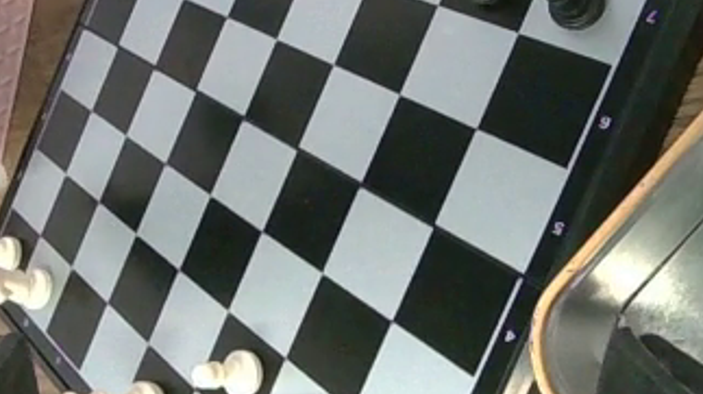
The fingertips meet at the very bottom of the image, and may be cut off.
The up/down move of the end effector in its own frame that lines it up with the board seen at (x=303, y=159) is 80 millimeters down.
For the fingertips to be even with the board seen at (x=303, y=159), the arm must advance 188 millimeters.
